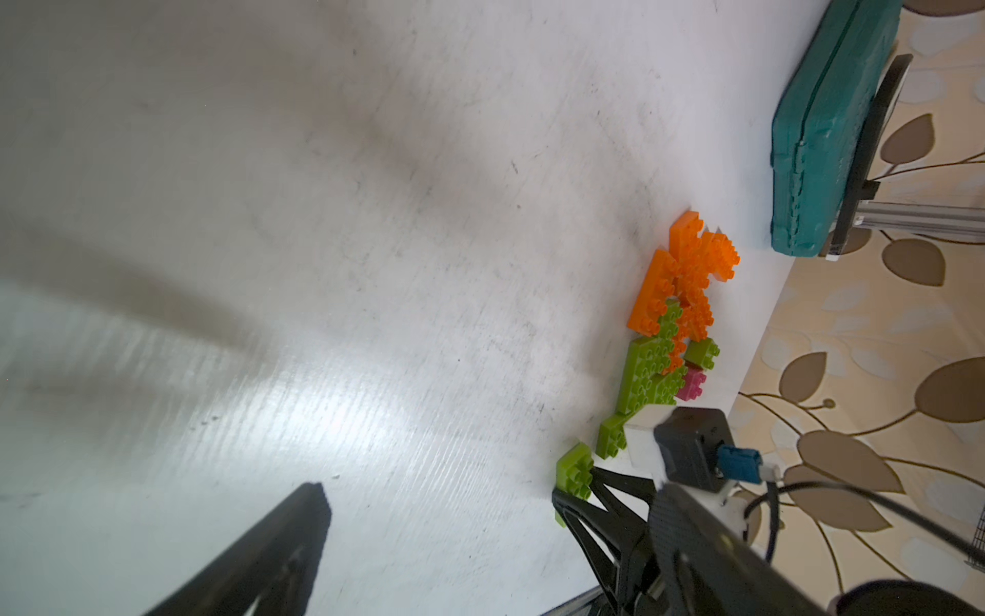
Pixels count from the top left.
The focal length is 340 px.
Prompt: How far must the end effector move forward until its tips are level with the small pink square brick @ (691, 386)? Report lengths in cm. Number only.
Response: 23.9

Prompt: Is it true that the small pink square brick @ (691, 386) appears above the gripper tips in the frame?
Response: yes

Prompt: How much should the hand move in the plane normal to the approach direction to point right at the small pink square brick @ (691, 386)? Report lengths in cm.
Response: 22.3 to the right / 15.7 down

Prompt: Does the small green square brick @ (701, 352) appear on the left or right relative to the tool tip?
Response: right

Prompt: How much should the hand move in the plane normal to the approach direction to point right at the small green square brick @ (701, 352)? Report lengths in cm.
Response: 23.8 to the right / 13.0 down

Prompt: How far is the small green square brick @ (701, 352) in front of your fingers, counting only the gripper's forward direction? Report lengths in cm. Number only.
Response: 26.0

